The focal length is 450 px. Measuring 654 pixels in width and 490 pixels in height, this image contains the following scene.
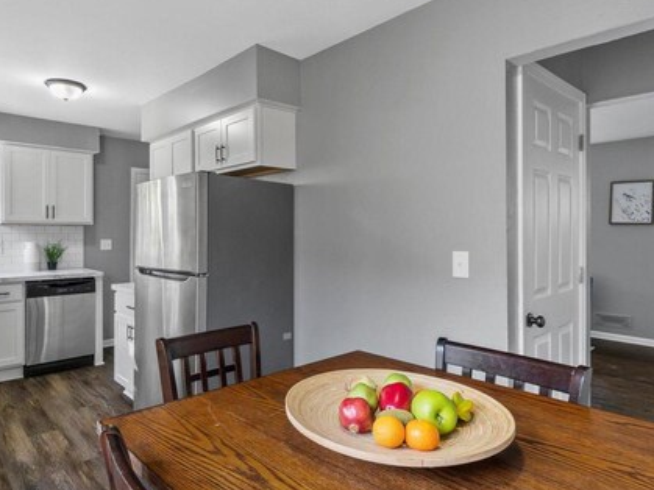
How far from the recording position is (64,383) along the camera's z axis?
3.63m

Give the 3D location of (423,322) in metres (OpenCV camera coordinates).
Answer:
(0.47, 0.38, 2.29)

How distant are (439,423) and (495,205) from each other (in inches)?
50.4

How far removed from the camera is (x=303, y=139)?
2908mm

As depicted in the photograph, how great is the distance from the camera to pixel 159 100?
3.53 meters

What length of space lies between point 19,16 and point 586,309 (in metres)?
3.51

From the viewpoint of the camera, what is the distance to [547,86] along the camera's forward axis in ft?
7.74

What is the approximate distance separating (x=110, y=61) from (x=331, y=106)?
150cm

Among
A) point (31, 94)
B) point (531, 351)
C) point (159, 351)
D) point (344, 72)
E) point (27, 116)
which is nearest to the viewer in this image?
point (159, 351)

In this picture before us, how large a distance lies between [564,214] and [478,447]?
1.95 m

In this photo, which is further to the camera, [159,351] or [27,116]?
[27,116]

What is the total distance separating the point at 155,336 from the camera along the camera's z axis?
110 inches

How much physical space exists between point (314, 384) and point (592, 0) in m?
1.75

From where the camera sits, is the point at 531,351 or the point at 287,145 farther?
the point at 287,145

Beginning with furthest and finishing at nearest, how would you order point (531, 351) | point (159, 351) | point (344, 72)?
point (344, 72) > point (531, 351) > point (159, 351)

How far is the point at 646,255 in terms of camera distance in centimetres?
542

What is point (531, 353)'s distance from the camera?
7.14 feet

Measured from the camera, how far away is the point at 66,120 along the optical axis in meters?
4.16

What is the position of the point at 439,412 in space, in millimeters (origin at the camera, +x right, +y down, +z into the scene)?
(233, 356, 992)

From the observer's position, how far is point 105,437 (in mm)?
697

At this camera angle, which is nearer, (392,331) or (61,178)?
(392,331)

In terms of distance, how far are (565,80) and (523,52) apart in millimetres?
851

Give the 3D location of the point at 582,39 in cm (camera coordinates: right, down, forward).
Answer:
(98, -80, 184)
